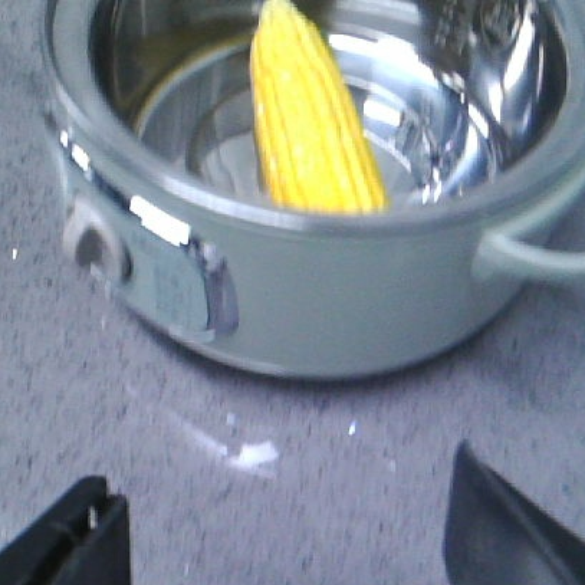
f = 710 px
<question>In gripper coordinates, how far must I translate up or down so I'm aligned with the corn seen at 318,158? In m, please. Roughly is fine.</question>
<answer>0.03 up</answer>
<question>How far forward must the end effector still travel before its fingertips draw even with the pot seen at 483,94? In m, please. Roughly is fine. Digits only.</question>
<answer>0.29</answer>
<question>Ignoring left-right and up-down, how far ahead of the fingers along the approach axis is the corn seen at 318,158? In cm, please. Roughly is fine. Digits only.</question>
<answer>22</answer>
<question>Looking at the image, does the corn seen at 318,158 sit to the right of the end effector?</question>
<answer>yep</answer>
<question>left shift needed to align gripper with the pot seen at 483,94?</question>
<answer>nope</answer>
